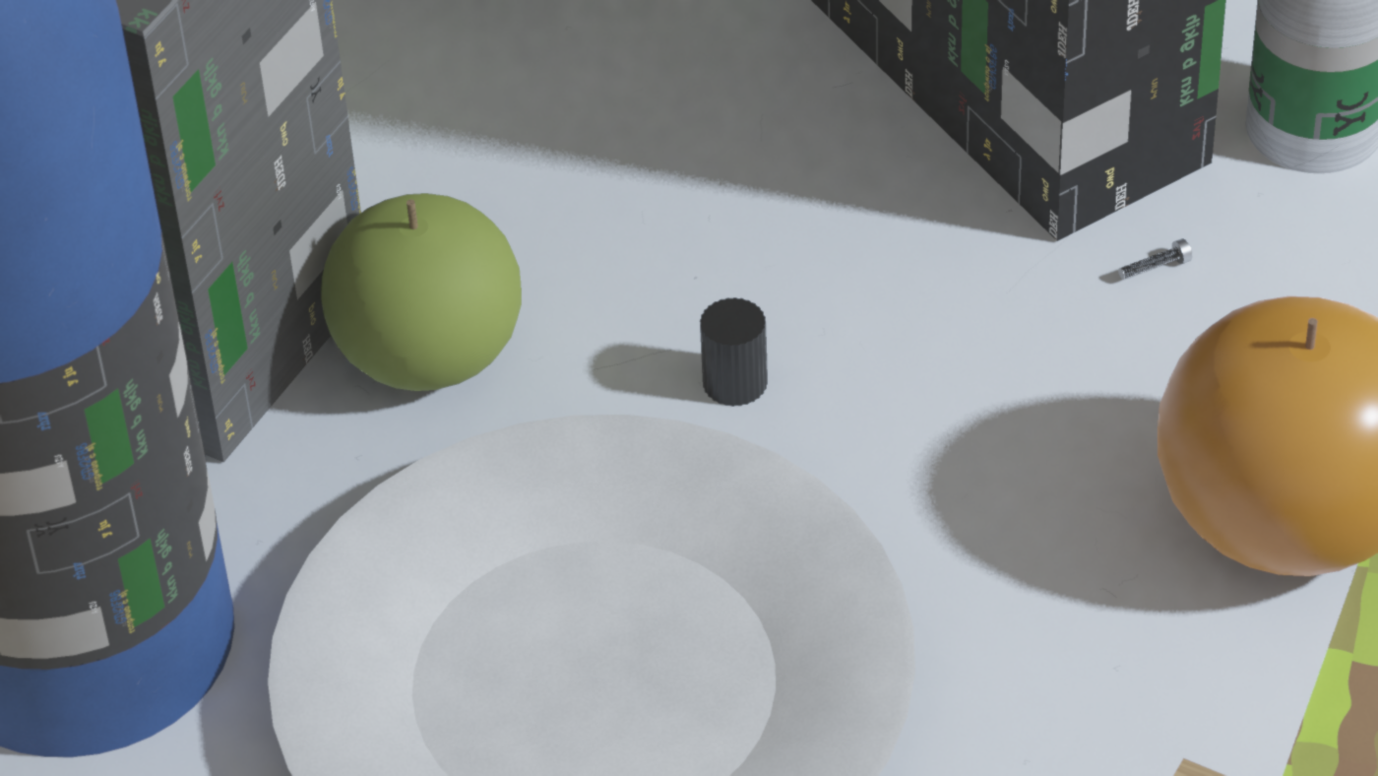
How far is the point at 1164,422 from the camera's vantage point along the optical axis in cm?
110.0

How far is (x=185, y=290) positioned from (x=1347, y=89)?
36.6 cm

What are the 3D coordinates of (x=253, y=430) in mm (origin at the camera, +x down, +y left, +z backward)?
(13, 131, -1173)

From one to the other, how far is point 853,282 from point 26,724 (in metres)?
0.29

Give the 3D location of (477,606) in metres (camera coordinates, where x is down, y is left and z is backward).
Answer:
(0.063, 0.061, -1.119)

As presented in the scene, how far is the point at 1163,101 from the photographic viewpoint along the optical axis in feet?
3.93

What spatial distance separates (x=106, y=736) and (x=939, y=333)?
0.28 meters

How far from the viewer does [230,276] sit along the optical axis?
1.13 m

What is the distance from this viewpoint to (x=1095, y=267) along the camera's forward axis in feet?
3.96

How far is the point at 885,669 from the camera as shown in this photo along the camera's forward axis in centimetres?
108.5

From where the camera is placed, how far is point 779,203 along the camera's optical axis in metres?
1.23

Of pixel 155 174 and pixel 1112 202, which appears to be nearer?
pixel 155 174

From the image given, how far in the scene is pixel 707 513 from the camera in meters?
1.13

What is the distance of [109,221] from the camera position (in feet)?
3.17

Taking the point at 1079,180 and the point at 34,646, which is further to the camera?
the point at 1079,180

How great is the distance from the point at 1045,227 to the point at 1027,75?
5.7 centimetres
